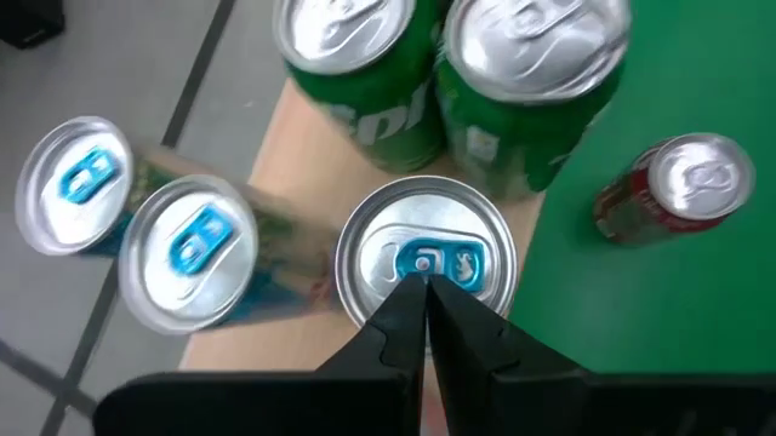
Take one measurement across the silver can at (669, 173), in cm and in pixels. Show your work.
True span ≈ 6.0 cm
Endpoints: (663, 140), (682, 233)
Span in the image = √((682 − 663)² + (233 − 140)²) = 95 px
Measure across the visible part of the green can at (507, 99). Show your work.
True span ≈ 5.7 cm
Endpoints: (439, 99), (609, 99)
Span in the image = 609 − 439 = 170 px
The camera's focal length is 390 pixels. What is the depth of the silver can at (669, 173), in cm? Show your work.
Depth = focal length × true span / span in the image = 390 × 6.0 / 95 = 24.6 cm
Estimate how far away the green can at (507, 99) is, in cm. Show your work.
Depth = focal length × true span / span in the image = 390 × 5.7 / 170 = 13.1 cm
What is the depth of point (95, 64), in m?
1.635
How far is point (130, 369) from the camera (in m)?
1.375
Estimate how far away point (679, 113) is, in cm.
35.6
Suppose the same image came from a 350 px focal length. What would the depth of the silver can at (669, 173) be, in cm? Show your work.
Depth = focal length × true span / span in the image = 350 × 6.0 / 95 = 22.1 cm
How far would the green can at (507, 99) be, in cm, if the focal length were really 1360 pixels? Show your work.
Depth = focal length × true span / span in the image = 1360 × 5.7 / 170 = 45.6 cm
